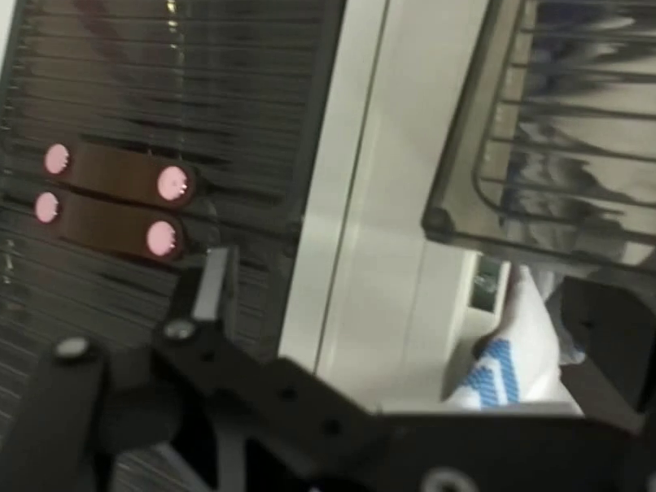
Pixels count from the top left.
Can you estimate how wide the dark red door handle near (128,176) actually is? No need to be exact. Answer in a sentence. The real-world width of the dark red door handle near (128,176) is close to 2 cm.
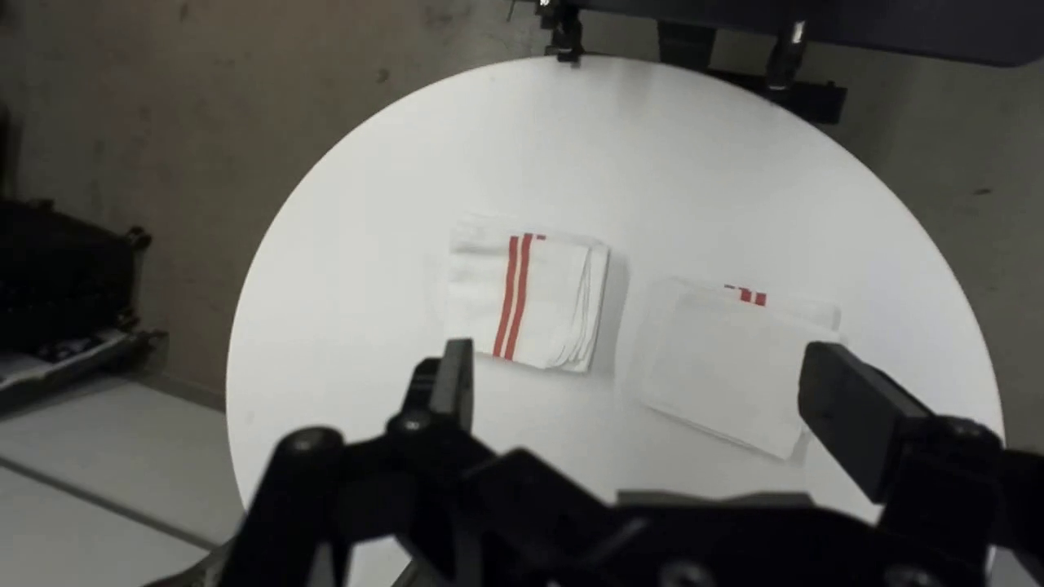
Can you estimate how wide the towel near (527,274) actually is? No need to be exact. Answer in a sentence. The real-world width of the towel near (527,274) is close to 18 cm.
